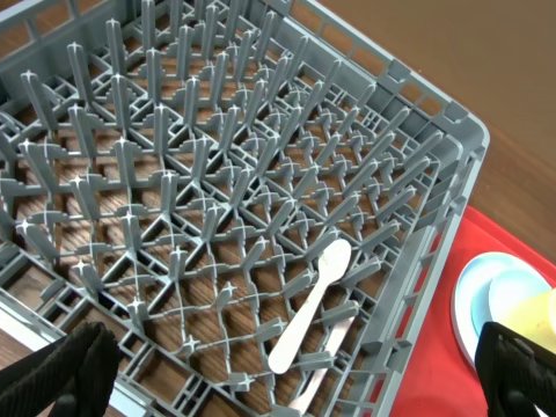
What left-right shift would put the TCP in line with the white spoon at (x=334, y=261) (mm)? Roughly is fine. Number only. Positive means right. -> +41
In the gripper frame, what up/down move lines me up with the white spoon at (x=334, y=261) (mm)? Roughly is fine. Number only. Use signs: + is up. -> -163
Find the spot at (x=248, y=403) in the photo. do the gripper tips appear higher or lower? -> higher
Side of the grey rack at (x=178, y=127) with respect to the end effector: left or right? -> left
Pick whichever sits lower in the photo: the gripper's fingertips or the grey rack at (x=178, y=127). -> the gripper's fingertips
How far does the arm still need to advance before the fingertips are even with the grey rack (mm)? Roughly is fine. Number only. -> 376
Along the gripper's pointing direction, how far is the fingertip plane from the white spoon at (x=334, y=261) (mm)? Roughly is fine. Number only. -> 278
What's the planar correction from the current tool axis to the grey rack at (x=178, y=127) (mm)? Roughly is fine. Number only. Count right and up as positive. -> (-142, -39)
